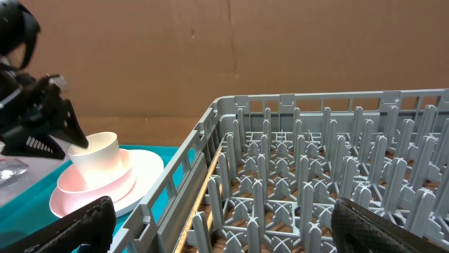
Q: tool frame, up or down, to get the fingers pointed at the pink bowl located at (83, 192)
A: down
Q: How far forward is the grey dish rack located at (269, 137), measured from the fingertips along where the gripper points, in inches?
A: 12.6in
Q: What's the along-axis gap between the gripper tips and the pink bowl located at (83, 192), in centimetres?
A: 17.9cm
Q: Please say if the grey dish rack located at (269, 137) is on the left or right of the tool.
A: right
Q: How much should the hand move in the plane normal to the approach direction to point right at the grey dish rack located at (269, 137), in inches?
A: 3.4in right and 5.2in down
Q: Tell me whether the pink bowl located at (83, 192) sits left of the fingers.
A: yes
